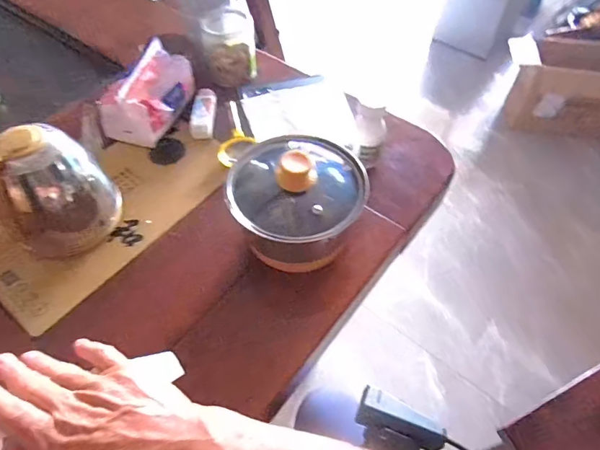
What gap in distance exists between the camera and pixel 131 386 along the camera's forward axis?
333mm

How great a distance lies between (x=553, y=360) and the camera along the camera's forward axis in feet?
3.932

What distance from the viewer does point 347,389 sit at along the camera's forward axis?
1.169 m

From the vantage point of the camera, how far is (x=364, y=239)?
0.562 meters

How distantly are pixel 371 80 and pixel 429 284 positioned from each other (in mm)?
1271

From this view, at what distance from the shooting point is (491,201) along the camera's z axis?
57.82 inches

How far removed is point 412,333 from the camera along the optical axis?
120.9 cm

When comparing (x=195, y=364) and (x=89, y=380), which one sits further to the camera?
(x=195, y=364)

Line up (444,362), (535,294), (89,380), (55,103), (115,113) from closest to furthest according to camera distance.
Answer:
(89,380) → (115,113) → (55,103) → (444,362) → (535,294)

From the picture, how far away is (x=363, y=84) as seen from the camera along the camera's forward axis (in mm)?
2177

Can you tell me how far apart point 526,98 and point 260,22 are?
99.4 cm

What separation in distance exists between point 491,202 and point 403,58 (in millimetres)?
982

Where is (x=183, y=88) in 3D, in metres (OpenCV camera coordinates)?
(-0.190, -0.223, 0.691)

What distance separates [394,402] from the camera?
0.349 meters

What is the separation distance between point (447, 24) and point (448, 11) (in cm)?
5.8

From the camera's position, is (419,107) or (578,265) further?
(419,107)

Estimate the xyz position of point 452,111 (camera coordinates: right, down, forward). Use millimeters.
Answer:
(757, -564, 2102)

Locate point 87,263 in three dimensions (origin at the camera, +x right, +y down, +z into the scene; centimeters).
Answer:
(-27.6, 5.0, 55.0)

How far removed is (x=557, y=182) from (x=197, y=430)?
172.5 cm

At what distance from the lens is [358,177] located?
0.500m

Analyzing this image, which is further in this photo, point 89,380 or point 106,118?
point 106,118

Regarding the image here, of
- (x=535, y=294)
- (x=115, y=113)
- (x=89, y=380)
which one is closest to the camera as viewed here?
(x=89, y=380)

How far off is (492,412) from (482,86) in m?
1.469
